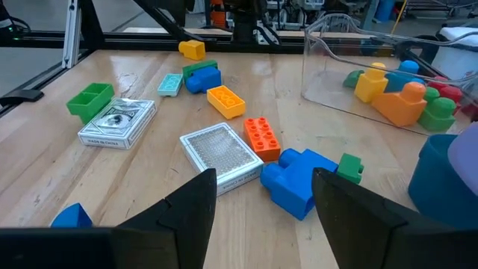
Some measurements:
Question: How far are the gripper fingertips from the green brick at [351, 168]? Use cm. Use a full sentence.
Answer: The gap from the gripper tips to the green brick at [351, 168] is around 17 cm.

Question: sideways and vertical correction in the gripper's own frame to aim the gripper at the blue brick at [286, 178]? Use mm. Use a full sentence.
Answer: The alignment correction needed for the blue brick at [286, 178] in the gripper's frame is 34 mm to the right and 66 mm down.

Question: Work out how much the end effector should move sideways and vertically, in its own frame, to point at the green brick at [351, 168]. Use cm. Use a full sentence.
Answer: The in-plane displacement from the gripper axis to the green brick at [351, 168] amounts to 10 cm to the right and 6 cm down.

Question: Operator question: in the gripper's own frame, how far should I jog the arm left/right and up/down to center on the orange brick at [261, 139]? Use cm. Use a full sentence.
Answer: The alignment correction needed for the orange brick at [261, 139] in the gripper frame is 2 cm to the right and 5 cm down.

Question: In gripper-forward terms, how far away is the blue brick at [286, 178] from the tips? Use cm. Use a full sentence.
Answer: The forward distance from the fingertips along the gripper's pointing direction to the blue brick at [286, 178] is 11 cm.

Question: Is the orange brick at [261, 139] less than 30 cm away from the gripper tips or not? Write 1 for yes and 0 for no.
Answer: 1

